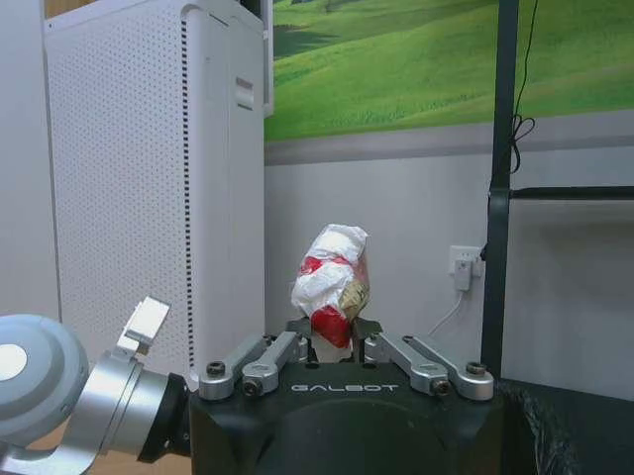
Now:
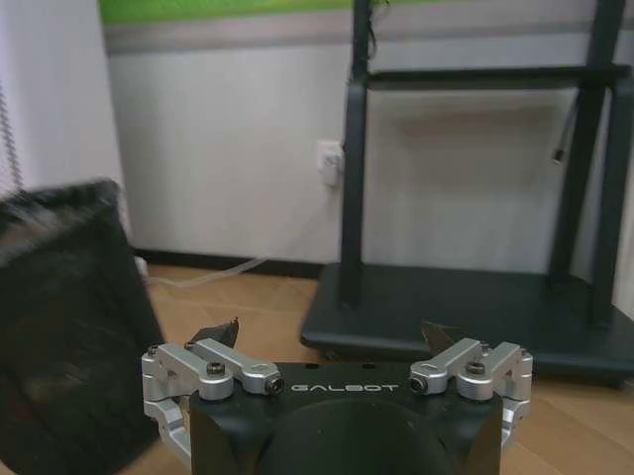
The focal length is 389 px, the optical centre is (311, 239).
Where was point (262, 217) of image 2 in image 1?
[388, 316]
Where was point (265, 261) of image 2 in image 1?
hidden
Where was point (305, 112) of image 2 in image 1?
[439, 217]
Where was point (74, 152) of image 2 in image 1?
[233, 252]
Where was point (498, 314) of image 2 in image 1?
out of view
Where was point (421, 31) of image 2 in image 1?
[568, 141]
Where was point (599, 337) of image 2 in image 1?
out of view
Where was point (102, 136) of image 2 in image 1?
[254, 236]
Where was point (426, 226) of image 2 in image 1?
[577, 344]
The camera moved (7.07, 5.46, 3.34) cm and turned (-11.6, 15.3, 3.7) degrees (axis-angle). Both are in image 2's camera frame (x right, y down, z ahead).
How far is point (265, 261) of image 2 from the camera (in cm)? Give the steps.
Same point in image 1: hidden, so can't triangulate
Depth by eye ≈ 126.9 cm
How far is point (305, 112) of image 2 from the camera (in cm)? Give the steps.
Same point in image 1: (439, 217)
Lens distortion: small
Without the rotation = (439, 217) rotated by (11.6, -15.3, -3.7) degrees = (329, 134)
Shift in x = 329 − 305 = 24 px
Pixels from centre = 329 − 311 = 18 px
Depth = (focal length × move right − pixels from centre × move ahead) / shift = (389 × 7.07 − 18 × 3.34) / 24 = (2750.23 − 60.12) / 24 = 2690.11 / 24 = 112.1 cm
